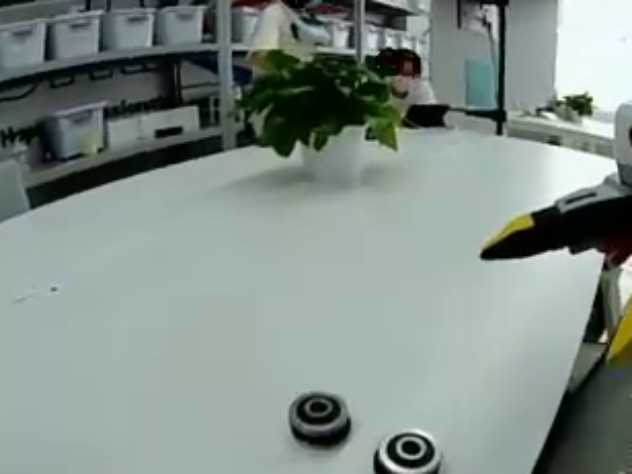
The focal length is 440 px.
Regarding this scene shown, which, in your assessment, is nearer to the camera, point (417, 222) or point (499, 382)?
point (499, 382)

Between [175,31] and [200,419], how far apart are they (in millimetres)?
2434

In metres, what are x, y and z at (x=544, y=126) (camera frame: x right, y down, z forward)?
(1.667, -0.885, 2.858)

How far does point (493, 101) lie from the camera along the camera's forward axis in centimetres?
200.4

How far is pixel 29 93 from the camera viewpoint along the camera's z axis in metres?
2.11

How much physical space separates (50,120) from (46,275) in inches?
77.73

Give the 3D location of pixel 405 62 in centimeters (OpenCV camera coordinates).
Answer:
(42.7, -89.4, 204.7)

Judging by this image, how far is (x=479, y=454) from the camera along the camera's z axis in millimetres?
256

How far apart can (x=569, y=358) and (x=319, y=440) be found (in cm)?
25.4

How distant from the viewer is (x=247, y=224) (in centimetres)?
72.3

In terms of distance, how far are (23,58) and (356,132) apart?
1.77 metres

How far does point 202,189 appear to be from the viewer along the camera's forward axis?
0.98m

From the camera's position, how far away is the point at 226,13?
2391mm

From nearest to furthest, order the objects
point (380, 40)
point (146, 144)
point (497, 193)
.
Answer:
1. point (497, 193)
2. point (146, 144)
3. point (380, 40)

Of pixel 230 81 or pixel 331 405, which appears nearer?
pixel 331 405

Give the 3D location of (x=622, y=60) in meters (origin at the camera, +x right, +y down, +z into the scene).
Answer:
(3.532, -2.291, 3.939)

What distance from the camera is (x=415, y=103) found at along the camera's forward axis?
2067 mm

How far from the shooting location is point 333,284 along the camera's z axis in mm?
508

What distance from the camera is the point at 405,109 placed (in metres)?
2.03

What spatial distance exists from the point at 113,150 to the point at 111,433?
2236 millimetres

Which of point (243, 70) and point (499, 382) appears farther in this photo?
point (243, 70)

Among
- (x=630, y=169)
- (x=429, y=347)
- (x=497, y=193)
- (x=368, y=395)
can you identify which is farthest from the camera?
(x=497, y=193)

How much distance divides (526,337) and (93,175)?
275.6 cm
